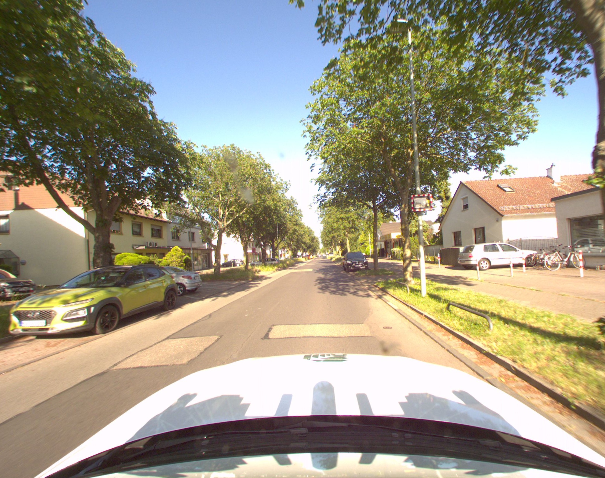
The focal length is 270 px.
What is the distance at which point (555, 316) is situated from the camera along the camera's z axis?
452cm

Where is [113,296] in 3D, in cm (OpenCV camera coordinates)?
(-465, 142, 694)

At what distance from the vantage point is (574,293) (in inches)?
256

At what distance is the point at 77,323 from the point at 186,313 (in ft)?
8.15

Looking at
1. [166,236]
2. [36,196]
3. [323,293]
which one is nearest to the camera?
[323,293]

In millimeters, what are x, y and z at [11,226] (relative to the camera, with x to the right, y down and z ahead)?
(-20728, -852, 20834)

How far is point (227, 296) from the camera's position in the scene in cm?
1135

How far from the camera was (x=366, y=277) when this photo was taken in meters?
15.7

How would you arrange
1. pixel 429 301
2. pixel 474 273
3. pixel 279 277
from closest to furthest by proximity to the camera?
pixel 429 301
pixel 474 273
pixel 279 277

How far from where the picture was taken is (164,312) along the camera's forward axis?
8.83 meters

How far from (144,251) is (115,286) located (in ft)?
75.8

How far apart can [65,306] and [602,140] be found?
9422 mm

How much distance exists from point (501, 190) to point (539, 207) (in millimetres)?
3088

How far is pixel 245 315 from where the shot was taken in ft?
23.1

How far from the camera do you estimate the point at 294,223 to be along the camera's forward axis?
42604 mm

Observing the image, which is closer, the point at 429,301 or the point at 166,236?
the point at 429,301

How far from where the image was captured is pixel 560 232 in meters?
12.4

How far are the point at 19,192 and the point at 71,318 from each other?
71.1 ft

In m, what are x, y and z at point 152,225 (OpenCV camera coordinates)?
(-15.74, -1.31, 29.71)

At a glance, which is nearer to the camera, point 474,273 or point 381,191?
point 474,273

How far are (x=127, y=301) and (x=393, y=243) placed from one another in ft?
131

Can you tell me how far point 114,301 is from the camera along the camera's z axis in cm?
712

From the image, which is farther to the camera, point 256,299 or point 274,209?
point 274,209
